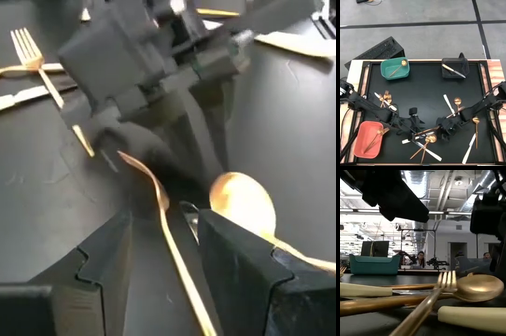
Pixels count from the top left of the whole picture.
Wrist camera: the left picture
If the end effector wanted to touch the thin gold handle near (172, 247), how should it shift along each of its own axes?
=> Right 1.4 centimeters; down 6.7 centimeters; forward 8.4 centimeters.
